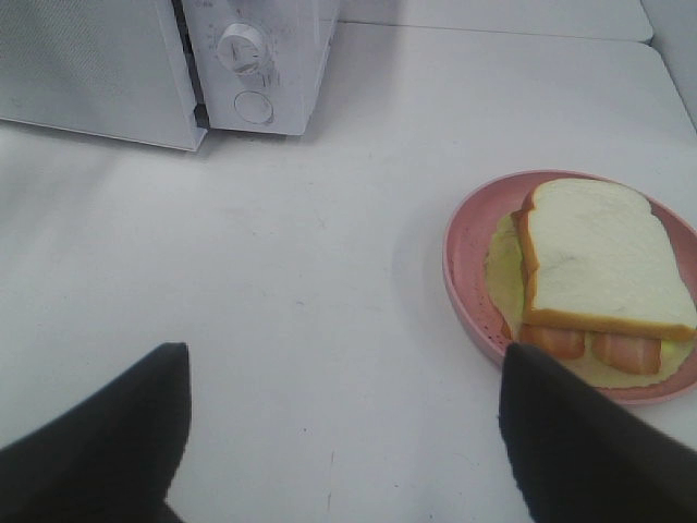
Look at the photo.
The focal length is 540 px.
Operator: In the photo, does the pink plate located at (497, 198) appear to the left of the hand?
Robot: no
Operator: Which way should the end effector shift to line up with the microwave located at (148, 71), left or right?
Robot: That's left.
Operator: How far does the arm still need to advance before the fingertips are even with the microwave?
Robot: Roughly 16 inches.
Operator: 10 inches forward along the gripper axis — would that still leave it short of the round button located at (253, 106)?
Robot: yes
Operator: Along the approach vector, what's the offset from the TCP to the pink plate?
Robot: 14 inches forward.
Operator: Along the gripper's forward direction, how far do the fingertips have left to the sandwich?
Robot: Still 9 inches.
